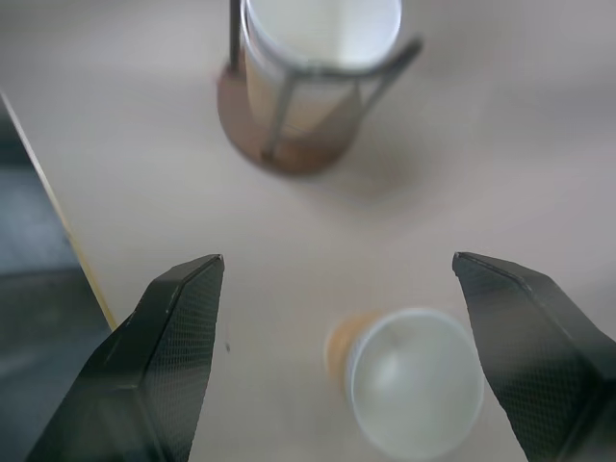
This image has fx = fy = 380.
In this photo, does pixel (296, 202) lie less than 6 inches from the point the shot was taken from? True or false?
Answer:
false
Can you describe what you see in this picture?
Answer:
Two open gripper fingers reach over a pale tabletop, with a white-topped cup between them and another cup standing in a holder with a round brown base and dark bars.
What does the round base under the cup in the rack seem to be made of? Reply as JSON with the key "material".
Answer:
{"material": "wood"}
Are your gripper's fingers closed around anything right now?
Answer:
No, they're open.
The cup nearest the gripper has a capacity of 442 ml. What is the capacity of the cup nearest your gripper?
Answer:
The cup nearest my gripper has a capacity of 442 ml.
